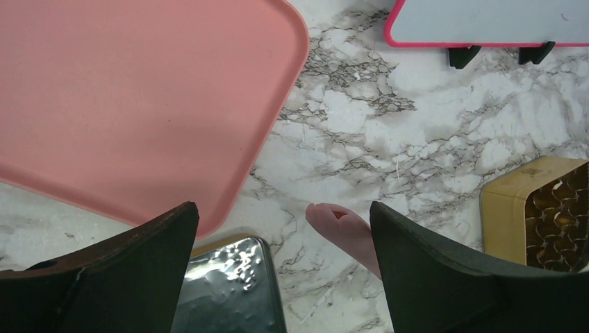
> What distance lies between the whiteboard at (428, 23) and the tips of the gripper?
The straight-line distance between the gripper tips and the whiteboard at (428, 23) is 25.3 cm.
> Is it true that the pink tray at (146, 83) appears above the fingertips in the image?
Yes.
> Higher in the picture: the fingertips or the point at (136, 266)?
In the picture, the fingertips appear higher than the point at (136, 266).
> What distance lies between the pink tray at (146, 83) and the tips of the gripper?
The straight-line distance between the gripper tips and the pink tray at (146, 83) is 15.8 cm.
